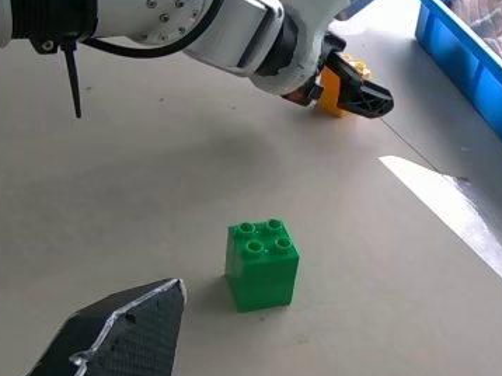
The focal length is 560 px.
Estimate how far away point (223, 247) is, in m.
0.332
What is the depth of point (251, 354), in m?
0.280
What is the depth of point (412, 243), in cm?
36.6
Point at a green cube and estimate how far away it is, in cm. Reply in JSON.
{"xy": [261, 253], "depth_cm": 28.1}
